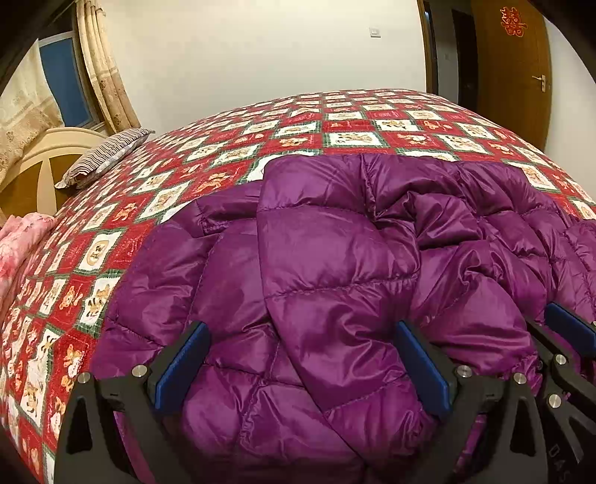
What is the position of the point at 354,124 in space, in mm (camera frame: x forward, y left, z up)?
(379, -102, 252)

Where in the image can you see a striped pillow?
(104, 156)

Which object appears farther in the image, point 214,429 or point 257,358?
point 257,358

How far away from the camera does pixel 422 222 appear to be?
12.5 centimetres

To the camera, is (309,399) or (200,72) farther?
(200,72)

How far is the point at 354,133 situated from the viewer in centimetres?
33.8

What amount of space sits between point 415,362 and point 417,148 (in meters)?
0.30

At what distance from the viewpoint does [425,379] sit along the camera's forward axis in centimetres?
7.0

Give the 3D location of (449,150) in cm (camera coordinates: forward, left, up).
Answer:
(25.8, -21.9, 15.6)

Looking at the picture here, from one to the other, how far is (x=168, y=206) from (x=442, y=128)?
502 mm

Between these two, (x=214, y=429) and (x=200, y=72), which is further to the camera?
(x=200, y=72)

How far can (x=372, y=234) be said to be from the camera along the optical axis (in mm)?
129

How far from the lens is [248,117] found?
2.049 ft

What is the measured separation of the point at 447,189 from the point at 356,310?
0.11 m

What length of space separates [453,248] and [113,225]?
0.45 m

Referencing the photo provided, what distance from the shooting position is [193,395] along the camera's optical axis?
3.16 inches

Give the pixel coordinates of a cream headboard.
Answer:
(41, 164)

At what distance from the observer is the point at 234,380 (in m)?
0.09

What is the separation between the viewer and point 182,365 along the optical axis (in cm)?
7.7

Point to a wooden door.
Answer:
(510,75)
